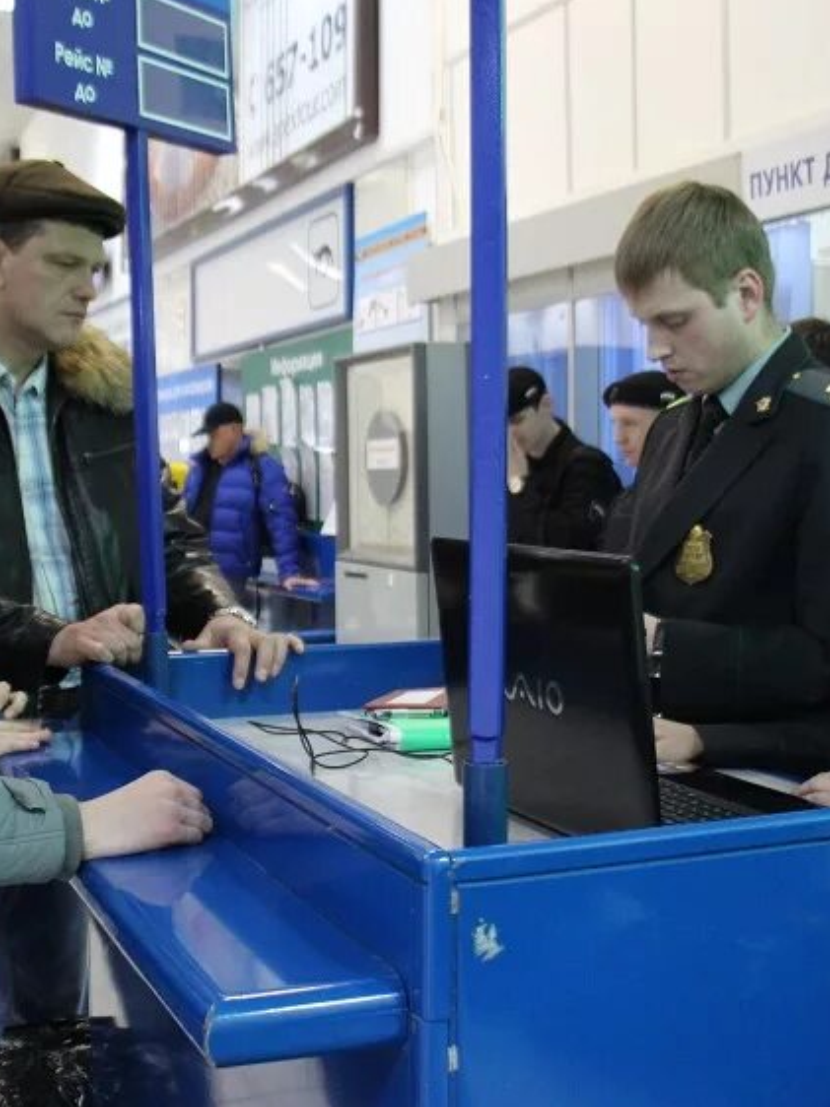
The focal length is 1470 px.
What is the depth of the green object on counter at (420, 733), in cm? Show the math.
Endpoints: (384, 734), (451, 734)
Actual size ≈ 8.1 cm
Size in the image = 451 - 384 = 67 px
Distance from the camera = focal length * actual size / size in the image = 1470 * 8.1 / 67 = 177.7 cm
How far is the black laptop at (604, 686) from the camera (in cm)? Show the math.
Endpoints: (432, 543), (805, 806)
Actual size ≈ 41.1 cm
Size in the image = sqrt((805 - 432)^2 + (806 - 543)^2) = 456 px
Distance from the camera = focal length * actual size / size in the image = 1470 * 41.1 / 456 = 132.5 cm
